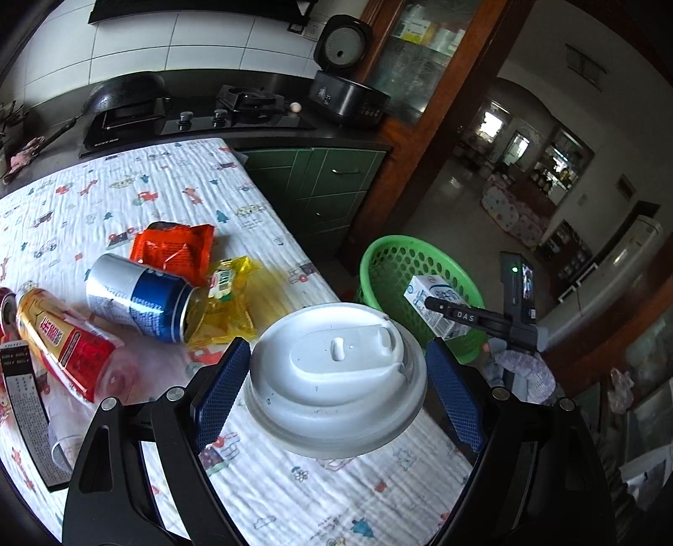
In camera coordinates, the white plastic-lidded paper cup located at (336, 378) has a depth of 9.9 centimetres.
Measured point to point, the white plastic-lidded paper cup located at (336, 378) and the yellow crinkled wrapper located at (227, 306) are 14.2 centimetres apart.
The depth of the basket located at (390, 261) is 52.5 centimetres.
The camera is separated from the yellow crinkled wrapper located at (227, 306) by 20.5 centimetres.
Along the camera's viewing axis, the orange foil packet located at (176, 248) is 24.8 centimetres out.
